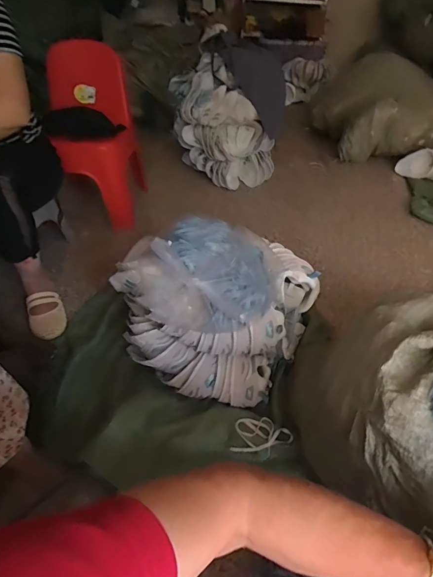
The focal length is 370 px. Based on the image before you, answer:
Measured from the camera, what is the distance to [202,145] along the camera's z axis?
180.4 centimetres

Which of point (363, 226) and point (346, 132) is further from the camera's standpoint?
point (346, 132)

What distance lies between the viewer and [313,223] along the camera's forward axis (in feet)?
5.44

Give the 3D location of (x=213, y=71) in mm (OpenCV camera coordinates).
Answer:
(-13, -974, 1670)

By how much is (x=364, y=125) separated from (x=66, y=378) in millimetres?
1926

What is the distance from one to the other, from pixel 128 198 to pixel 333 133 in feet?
4.29

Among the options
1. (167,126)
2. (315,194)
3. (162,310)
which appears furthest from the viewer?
(167,126)

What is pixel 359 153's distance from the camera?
6.680ft

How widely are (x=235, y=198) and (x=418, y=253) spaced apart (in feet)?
2.76

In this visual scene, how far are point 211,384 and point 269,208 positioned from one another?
3.591 feet

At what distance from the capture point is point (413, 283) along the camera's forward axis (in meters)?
1.28

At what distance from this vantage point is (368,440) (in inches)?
20.99

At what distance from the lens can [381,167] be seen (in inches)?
79.78

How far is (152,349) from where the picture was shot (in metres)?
0.90

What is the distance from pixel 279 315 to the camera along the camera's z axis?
0.81 m

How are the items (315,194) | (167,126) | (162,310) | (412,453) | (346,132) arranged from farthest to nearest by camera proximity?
1. (167,126)
2. (346,132)
3. (315,194)
4. (162,310)
5. (412,453)

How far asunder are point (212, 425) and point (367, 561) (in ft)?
2.00

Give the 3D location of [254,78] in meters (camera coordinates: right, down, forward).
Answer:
(0.174, -0.950, 1.675)

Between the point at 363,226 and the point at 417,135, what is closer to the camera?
the point at 363,226

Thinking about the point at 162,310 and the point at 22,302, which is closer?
the point at 162,310

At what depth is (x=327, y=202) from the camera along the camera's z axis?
5.926 ft

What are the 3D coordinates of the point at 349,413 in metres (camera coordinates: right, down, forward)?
(0.211, 0.199, 0.567)

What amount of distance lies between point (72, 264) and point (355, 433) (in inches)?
45.44
